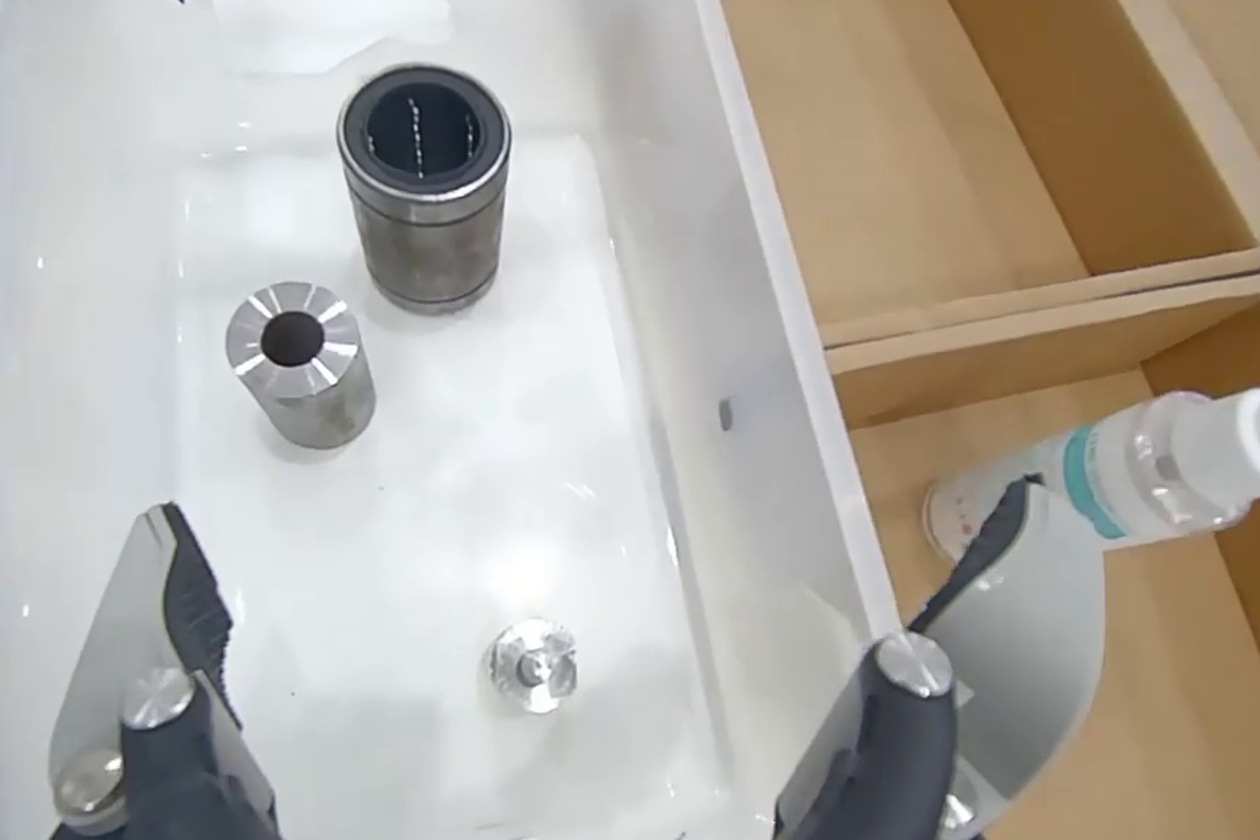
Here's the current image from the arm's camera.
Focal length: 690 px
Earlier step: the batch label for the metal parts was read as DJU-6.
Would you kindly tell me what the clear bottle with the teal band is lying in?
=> The bottle is lying in a brown compartmented box.
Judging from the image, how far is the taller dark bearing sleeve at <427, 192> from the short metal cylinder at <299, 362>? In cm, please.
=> 6.5
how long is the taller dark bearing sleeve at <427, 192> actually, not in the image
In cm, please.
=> 7.9
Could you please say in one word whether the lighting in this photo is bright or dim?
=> Bright
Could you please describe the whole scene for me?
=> A gripper with two open jaws is held over a white bin containing a few metal parts, including two hollow cylinders and a small shiny round piece. To the right is a brown box divided into compartments, one of which holds a clear bottle with a white cap and a teal band.
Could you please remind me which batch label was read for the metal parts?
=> The batch label was read as DJU-6.
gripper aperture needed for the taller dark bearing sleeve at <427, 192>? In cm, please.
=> 4.7
